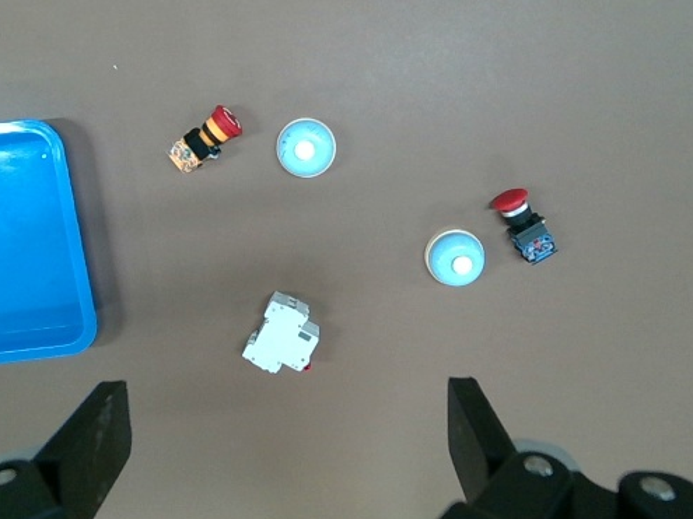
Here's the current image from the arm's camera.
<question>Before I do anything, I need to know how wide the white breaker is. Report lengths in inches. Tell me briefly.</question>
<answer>2.4 in, roughly.</answer>
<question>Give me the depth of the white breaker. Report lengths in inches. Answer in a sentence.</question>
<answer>It's about 23.3 in away.</answer>
